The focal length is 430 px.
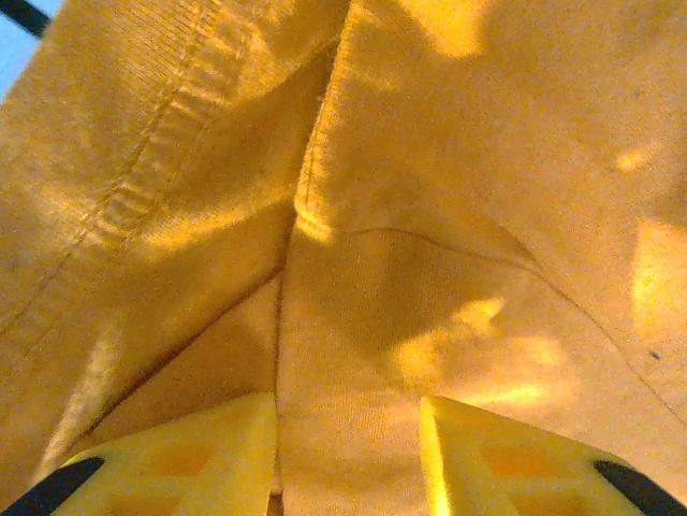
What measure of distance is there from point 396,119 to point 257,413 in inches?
2.50

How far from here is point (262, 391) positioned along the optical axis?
9.4 centimetres

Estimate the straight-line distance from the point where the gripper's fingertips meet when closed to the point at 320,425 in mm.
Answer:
11

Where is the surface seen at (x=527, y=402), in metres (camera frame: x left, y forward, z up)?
(-0.051, 0.116, -0.039)

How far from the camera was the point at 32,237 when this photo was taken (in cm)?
7.2

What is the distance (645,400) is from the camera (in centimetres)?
13.7

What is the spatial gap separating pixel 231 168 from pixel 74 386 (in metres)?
0.052

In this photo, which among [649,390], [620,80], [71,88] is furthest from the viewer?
[649,390]

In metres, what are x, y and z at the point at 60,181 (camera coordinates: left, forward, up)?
(0.048, 0.071, 0.013)

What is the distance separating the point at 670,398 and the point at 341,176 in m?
0.137

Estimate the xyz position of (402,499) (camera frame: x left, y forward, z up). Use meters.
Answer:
(-0.017, 0.116, -0.065)

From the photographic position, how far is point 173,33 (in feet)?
0.224

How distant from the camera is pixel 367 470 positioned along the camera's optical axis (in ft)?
0.361

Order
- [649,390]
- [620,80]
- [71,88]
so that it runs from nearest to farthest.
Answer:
[71,88]
[620,80]
[649,390]

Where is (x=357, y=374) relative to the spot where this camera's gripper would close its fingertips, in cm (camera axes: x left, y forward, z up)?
(-0.2, 0.6, 0.7)

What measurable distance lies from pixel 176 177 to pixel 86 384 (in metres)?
0.044

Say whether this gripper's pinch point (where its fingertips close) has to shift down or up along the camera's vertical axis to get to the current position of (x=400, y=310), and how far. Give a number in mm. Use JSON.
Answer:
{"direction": "up", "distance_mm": 23}

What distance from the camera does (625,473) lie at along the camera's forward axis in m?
0.061

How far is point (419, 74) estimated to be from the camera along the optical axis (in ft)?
0.274

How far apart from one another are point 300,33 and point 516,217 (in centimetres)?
6.4

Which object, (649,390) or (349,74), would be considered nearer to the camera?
(349,74)

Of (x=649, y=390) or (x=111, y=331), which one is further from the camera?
(x=649, y=390)

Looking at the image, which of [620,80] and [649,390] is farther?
[649,390]

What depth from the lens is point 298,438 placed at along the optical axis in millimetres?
101

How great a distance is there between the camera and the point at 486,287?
102 millimetres

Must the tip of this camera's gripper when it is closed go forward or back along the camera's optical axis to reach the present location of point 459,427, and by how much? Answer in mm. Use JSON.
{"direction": "back", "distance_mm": 19}

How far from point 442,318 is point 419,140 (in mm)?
41
